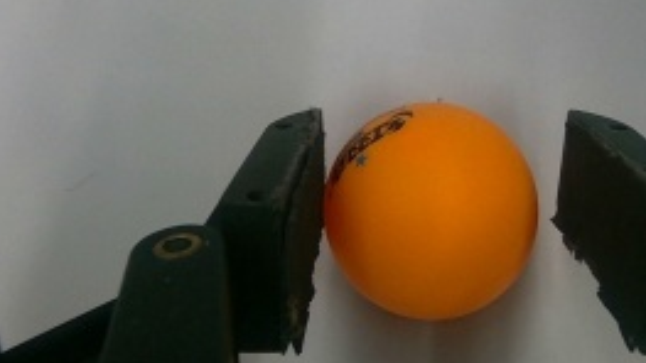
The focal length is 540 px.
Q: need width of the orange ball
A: 1.3 inches
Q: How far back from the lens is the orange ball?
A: 2.9 inches
